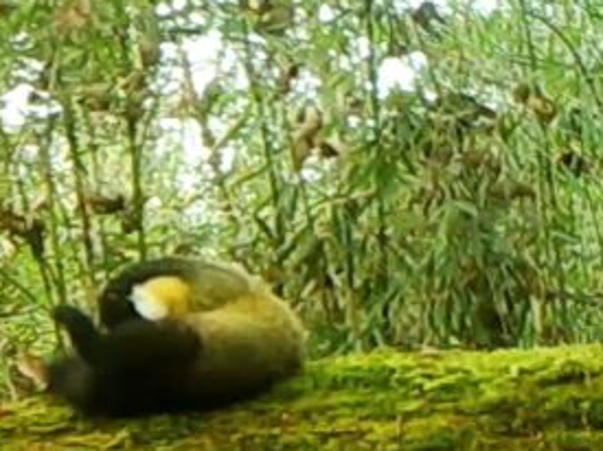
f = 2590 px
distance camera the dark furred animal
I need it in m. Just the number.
3.79
